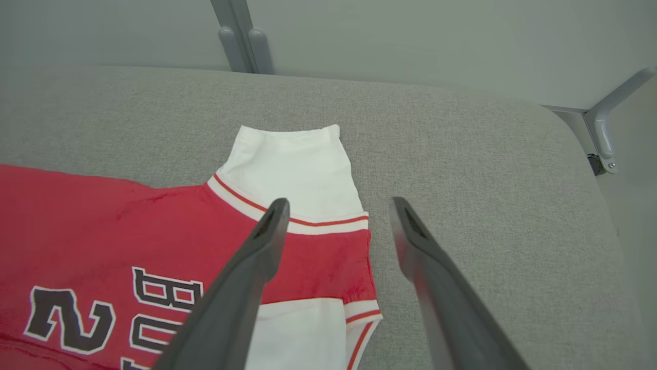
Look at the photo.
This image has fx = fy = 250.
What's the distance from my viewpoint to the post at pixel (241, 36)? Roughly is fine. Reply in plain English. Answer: The depth of the post at pixel (241, 36) is 58 centimeters.
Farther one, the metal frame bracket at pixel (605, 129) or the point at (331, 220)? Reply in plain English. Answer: Of the metal frame bracket at pixel (605, 129) and the point at (331, 220), the one farther from the camera is the metal frame bracket at pixel (605, 129).
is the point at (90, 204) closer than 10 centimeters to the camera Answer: No.
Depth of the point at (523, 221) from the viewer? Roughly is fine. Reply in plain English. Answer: The point at (523, 221) appears at a camera distance of 26 centimeters.
